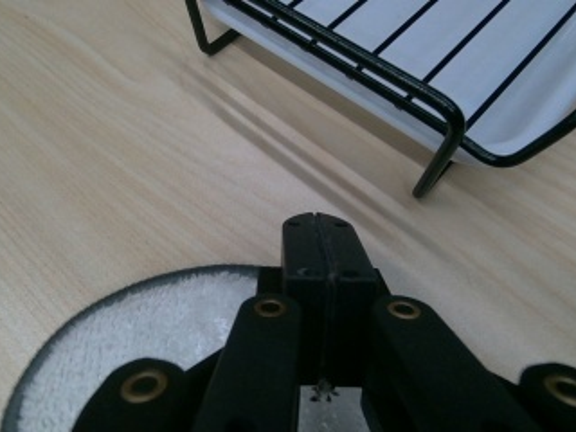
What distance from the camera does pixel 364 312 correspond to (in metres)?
0.07

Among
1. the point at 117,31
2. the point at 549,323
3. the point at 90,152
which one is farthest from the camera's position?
the point at 117,31

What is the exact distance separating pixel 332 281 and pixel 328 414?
3.3 cm

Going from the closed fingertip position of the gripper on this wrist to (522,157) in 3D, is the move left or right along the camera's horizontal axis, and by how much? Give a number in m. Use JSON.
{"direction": "right", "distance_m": 0.052}

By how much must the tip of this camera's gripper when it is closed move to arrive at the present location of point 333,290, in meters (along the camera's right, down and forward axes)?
(0.004, 0.008, -0.038)

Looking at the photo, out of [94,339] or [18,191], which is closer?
[94,339]

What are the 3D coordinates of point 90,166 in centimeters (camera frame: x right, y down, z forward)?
(-7.3, -1.8, 14.2)

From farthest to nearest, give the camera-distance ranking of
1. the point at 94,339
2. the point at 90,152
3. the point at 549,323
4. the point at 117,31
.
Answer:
the point at 117,31
the point at 90,152
the point at 549,323
the point at 94,339

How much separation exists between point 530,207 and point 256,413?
0.413 feet

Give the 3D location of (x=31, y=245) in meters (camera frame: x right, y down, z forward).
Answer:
(-0.087, 0.010, 0.129)

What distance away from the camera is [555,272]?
12.6 cm

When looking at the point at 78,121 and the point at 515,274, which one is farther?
the point at 78,121

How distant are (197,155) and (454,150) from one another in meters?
0.09

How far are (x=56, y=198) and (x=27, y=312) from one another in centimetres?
4.0

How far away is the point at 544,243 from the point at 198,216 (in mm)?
115

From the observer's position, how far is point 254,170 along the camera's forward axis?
0.465 feet

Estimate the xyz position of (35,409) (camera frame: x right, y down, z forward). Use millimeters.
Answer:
(-61, 47, 92)

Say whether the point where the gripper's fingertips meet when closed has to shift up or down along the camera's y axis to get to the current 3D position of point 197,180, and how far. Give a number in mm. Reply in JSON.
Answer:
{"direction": "up", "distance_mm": 19}

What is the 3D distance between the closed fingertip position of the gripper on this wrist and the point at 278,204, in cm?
2.7

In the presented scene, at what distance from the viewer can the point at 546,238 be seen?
5.16 inches

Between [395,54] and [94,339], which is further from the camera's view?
[395,54]

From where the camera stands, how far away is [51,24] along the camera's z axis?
17.4 cm

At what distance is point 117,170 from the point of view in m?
0.14

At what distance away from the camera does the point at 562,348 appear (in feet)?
0.38

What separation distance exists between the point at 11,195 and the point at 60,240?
0.03 meters

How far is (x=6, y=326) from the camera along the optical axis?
11.8 centimetres

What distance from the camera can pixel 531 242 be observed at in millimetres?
130
